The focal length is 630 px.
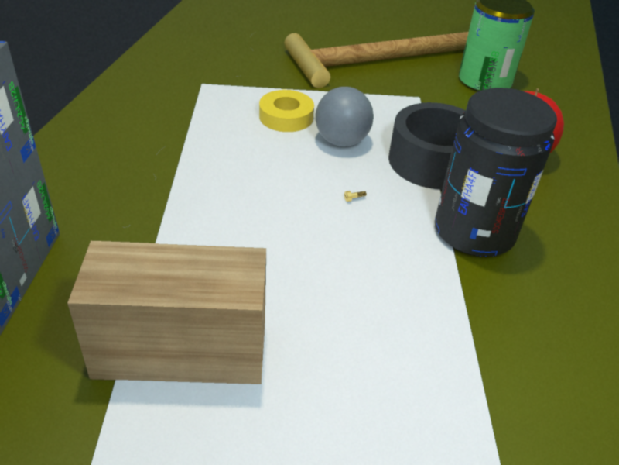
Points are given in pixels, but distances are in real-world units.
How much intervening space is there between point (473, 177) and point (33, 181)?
379 mm

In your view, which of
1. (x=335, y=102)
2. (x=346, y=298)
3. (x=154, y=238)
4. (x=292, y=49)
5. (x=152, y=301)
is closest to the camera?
(x=152, y=301)

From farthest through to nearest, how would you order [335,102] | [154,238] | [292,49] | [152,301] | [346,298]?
1. [292,49]
2. [335,102]
3. [154,238]
4. [346,298]
5. [152,301]

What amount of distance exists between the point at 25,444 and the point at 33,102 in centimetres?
166.9

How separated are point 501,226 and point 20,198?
417 mm

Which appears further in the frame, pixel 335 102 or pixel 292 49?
pixel 292 49

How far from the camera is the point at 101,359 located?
467 millimetres

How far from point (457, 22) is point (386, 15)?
115 millimetres

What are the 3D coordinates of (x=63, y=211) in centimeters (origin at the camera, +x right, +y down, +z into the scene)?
(-24.4, -2.1, 62.6)

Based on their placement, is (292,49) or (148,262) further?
(292,49)

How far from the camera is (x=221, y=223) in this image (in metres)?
0.625

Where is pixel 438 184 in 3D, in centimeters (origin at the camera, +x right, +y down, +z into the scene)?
(13.9, -5.1, 68.3)

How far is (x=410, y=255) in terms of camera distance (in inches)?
23.90

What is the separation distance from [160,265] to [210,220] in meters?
0.174

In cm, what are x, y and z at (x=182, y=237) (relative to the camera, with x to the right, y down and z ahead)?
(-12.1, 0.5, 60.7)

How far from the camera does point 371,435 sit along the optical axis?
462mm

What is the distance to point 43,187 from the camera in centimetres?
55.7

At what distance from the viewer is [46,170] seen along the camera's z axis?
26.48 inches

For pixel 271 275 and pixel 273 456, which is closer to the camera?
pixel 273 456

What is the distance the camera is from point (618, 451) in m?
0.466

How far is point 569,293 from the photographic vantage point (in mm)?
584

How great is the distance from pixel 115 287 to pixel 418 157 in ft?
1.179

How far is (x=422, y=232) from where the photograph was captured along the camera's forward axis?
0.632 meters
